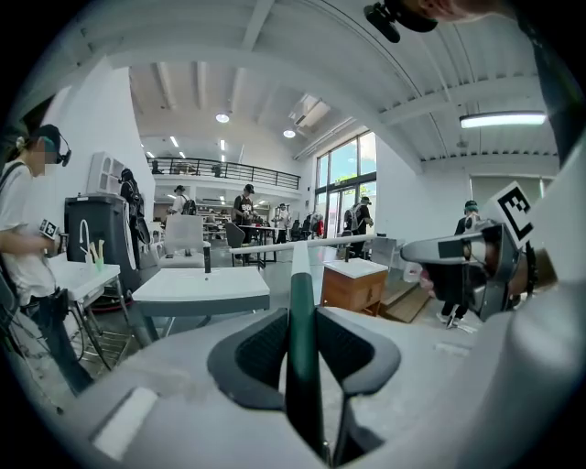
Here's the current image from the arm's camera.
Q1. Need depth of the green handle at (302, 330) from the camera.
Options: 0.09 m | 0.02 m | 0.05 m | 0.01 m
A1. 0.09 m

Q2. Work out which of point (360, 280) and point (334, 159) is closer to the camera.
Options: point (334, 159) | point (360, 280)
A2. point (360, 280)

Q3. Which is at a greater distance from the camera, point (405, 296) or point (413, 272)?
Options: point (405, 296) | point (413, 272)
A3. point (413, 272)

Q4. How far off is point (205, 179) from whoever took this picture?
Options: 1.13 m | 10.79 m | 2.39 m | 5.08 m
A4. 5.08 m

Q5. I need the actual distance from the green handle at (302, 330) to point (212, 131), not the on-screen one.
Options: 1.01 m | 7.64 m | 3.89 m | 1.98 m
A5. 7.64 m

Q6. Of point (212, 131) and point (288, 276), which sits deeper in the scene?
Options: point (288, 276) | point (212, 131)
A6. point (212, 131)

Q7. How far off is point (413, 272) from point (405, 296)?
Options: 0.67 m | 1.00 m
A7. 0.67 m

